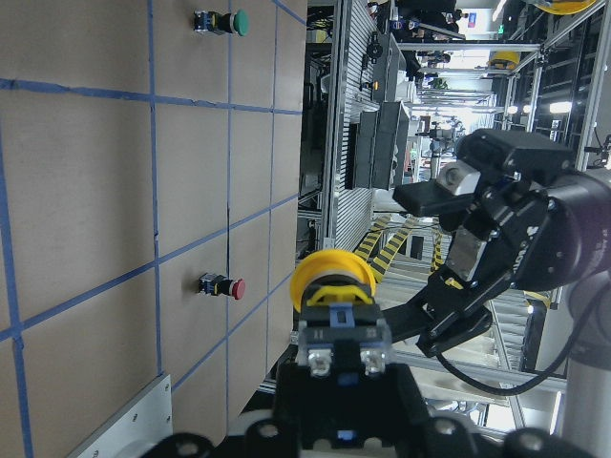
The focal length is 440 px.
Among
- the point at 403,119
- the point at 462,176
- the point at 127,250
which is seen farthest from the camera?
the point at 403,119

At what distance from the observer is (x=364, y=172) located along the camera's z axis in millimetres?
2032

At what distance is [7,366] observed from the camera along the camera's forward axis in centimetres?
44.5

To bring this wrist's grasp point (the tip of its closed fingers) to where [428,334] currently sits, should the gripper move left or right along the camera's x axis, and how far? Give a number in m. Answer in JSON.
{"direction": "right", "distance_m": 0.066}

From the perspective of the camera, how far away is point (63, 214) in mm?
491

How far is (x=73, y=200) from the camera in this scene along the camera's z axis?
0.504 meters

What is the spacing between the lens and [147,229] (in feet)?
2.109

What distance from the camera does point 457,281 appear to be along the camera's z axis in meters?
0.278

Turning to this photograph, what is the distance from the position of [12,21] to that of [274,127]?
706 mm

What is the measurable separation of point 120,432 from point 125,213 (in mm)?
310

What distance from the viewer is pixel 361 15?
194.1cm

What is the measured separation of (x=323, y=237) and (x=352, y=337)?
1834 millimetres

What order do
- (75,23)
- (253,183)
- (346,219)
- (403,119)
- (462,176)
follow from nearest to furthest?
(462,176) → (75,23) → (253,183) → (403,119) → (346,219)

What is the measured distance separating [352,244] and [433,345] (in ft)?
7.207

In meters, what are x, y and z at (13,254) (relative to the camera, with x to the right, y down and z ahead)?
(-0.292, 0.023, 0.438)

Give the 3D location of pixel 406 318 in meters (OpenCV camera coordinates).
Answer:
(0.064, 0.057, 0.291)

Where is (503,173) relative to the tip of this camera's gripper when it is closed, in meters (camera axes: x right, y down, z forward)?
(0.091, -0.088, 0.073)

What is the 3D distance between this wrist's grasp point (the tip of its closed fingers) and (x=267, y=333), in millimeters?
1092

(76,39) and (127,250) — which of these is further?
(127,250)

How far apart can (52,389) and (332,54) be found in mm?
1584

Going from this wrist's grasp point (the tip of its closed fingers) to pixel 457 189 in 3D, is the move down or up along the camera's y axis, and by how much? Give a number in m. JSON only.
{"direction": "up", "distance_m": 0.079}

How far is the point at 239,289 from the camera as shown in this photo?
80.5 centimetres

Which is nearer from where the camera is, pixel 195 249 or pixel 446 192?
pixel 446 192

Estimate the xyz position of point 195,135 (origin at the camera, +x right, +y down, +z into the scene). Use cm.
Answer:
(-18.8, -15.8, 73.6)

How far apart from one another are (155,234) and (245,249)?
0.352 m

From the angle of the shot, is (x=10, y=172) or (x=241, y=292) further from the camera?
(x=241, y=292)

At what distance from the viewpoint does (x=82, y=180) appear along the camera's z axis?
0.513m
